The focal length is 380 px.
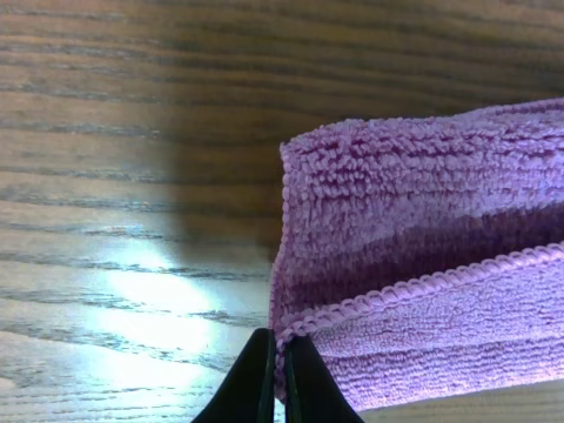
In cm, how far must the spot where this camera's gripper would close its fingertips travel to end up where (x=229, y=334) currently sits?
3.8

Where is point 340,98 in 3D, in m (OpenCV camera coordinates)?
(0.017, -0.034, 0.114)

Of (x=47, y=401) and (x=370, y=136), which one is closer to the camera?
(x=370, y=136)

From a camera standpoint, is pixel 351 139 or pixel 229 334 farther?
pixel 229 334

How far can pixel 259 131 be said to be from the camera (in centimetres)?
11.4

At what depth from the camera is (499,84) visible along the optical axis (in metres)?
0.12

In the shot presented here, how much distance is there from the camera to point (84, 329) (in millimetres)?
123

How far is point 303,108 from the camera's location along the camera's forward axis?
0.11 metres

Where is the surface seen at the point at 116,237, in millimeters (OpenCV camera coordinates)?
(-51, 8, 117)

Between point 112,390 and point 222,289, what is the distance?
0.05 m

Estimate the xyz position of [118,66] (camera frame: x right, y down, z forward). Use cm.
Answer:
(-4.6, -4.1, 10.5)

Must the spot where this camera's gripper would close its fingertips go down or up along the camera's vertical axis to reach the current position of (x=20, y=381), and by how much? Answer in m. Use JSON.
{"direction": "down", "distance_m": 0.023}

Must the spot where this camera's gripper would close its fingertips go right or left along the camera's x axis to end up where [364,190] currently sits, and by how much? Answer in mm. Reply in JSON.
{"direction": "right", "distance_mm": 26}

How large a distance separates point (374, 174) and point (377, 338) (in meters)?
0.05

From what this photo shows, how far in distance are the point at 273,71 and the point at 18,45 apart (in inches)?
2.74

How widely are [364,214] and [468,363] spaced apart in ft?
0.21

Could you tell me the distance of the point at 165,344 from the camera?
12.8 centimetres

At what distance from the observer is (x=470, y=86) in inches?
4.62

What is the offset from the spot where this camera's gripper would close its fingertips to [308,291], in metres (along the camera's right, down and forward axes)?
(0.010, -0.010, 0.017)

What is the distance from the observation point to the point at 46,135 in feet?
0.35

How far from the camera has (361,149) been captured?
10.4 centimetres

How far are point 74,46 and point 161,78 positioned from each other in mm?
24

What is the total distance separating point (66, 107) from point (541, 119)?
0.14 metres

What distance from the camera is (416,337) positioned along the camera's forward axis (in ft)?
0.39

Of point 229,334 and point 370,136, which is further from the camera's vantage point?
point 229,334
